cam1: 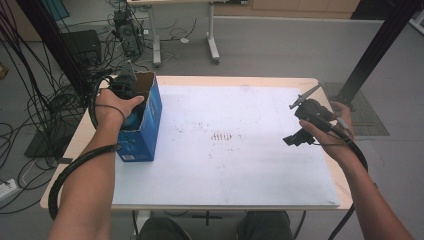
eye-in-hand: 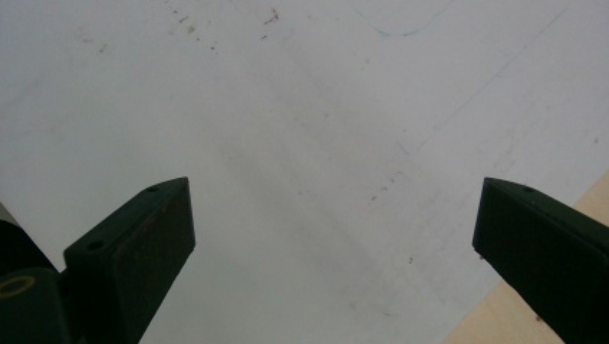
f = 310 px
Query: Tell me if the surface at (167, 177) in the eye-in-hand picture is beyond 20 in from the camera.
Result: no
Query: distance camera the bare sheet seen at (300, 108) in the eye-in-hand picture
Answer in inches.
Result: 9.6
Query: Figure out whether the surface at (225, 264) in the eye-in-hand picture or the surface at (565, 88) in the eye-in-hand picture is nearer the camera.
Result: surface at (225, 264) in the eye-in-hand picture
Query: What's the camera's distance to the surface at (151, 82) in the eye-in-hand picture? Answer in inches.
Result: 9.3
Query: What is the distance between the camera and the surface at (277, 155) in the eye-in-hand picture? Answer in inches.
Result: 9.4
